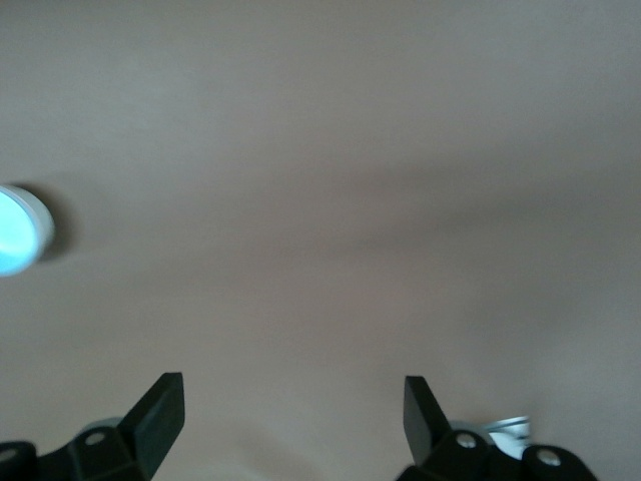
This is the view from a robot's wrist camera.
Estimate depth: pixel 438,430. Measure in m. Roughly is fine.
0.11 m

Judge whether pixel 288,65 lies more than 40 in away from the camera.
no

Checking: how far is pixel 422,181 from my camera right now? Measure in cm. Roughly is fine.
57 cm

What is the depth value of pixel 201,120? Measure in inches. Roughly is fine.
21 in

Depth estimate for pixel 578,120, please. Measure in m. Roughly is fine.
0.56 m

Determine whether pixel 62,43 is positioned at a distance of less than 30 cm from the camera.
no

